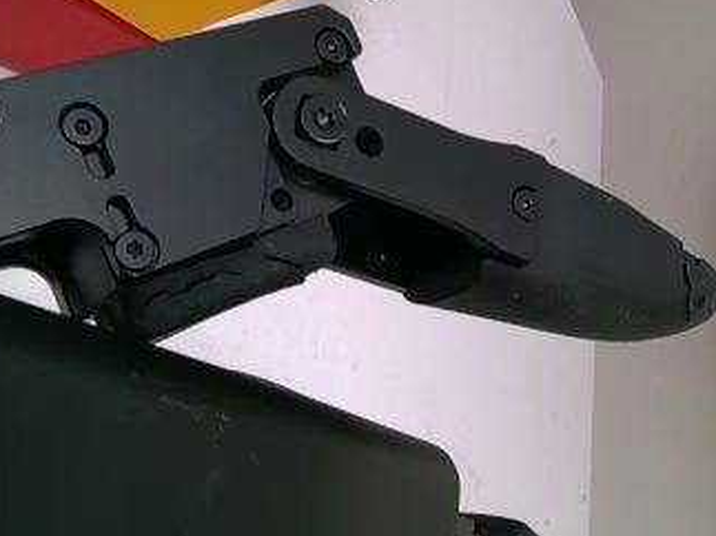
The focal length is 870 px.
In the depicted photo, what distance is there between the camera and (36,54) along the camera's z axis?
25.0 centimetres

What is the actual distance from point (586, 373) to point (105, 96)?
66.0 cm

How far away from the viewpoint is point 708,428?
0.846 metres

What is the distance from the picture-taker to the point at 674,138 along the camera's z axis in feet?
3.567

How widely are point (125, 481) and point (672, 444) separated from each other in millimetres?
865

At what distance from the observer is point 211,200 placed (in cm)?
8.6

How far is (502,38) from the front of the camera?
685 mm

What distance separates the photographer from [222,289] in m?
0.089

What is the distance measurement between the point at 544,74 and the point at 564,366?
0.898 feet

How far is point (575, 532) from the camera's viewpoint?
600mm

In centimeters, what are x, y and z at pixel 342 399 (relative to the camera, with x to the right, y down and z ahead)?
(-0.7, 5.8, 38.6)

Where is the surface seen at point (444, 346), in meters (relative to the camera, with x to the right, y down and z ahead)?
(0.049, 0.044, 0.493)

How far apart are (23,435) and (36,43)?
208 mm

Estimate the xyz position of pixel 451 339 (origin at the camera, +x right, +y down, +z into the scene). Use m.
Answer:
(0.054, 0.041, 0.504)

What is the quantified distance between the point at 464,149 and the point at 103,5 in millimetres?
157

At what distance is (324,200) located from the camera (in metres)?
0.095

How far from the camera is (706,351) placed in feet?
2.952
